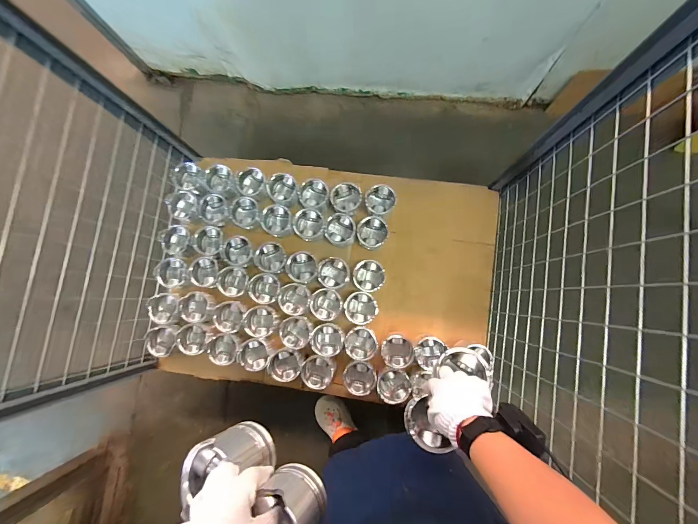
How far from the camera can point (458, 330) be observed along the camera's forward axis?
92.6cm

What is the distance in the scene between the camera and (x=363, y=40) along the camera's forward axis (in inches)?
46.89

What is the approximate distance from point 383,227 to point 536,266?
402 mm

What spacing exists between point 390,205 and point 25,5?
2.191 m

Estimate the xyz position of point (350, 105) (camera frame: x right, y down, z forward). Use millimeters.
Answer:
(8, -637, 1239)

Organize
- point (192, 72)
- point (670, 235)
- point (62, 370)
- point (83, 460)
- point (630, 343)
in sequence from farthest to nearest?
point (192, 72) > point (83, 460) > point (62, 370) > point (630, 343) > point (670, 235)

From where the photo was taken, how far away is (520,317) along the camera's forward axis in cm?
72.9

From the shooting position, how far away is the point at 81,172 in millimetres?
669

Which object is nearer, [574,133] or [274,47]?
[574,133]

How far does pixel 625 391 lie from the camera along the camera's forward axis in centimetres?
41.3

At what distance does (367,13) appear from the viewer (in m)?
1.140

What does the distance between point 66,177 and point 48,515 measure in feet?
3.425

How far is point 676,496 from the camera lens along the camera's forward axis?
13.18 inches

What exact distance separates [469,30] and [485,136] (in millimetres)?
369

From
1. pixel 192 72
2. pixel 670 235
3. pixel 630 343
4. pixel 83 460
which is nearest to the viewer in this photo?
pixel 670 235

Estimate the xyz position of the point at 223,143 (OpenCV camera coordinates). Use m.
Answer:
(-0.486, -0.458, 1.177)

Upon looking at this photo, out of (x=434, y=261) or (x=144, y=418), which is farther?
(x=144, y=418)

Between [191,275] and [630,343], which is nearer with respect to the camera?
[630,343]

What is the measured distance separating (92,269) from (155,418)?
727 millimetres

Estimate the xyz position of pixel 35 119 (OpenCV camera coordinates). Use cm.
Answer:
(-59.3, -26.9, 57.4)

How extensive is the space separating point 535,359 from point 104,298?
101.7cm

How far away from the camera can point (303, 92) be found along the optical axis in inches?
47.91

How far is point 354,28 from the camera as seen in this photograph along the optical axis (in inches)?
46.01
